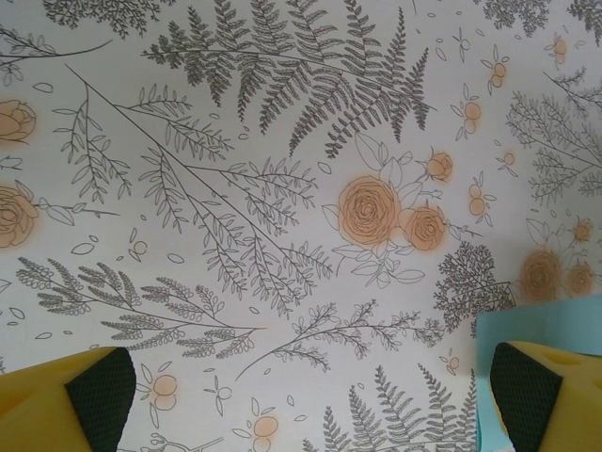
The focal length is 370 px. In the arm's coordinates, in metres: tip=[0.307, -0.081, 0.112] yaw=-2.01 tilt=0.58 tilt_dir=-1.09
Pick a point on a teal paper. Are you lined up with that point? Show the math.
Teal paper: at (567, 325)
Where the gripper would land: (238, 295)
Error right in the image ~ 0.244 m
Error up in the image ~ -0.044 m
Image right, in the arm's axes = (cos(yaw), sin(yaw)) = (cos(-2.01), sin(-2.01)) = (-0.425, -0.905)
Image up, in the arm's axes = (-sin(yaw), cos(yaw)) = (0.905, -0.425)
Move = error right * image right + error up * image up = 0.244 * (-0.425, -0.905) + (-0.044) * (0.905, -0.425) = (-0.144, -0.202) m
Target = tip + move = (0.307, -0.081) + (-0.144, -0.202) = (0.163, -0.283) m
Length of the move = sqrt((-0.144)**2 + (-0.202)**2) = 0.248 m
Lined up (within 0.02 m)? 0.248 >= 0.02, so no
